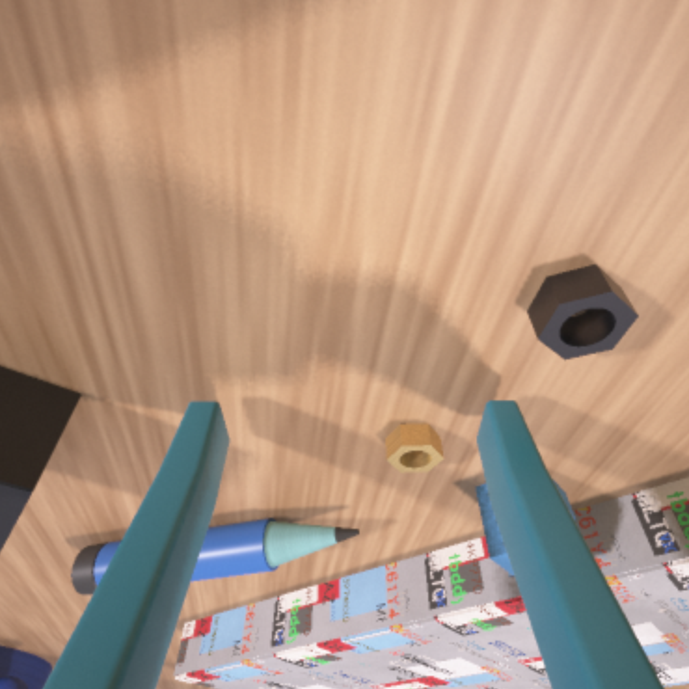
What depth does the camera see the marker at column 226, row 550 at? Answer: Roughly 161 mm.
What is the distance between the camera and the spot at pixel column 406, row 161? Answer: Its depth is about 79 mm.
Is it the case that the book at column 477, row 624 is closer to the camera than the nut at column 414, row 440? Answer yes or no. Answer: no
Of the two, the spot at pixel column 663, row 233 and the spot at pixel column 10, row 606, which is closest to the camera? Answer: Going with the spot at pixel column 663, row 233.
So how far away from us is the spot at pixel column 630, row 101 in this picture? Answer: About 71 mm from the camera.
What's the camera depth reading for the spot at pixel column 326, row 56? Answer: Somewhere near 68 mm.
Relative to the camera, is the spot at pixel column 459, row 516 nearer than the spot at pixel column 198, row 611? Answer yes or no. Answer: yes
